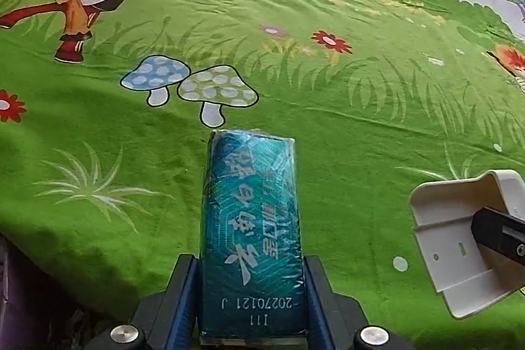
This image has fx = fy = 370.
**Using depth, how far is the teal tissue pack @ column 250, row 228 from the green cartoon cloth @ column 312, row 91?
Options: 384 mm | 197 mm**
197 mm

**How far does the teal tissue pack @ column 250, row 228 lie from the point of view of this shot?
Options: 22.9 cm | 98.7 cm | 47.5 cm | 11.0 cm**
11.0 cm

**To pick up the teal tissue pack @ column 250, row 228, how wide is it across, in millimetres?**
30 mm

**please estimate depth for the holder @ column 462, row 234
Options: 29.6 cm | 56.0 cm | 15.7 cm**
15.7 cm

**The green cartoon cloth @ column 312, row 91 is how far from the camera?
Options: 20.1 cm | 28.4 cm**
28.4 cm

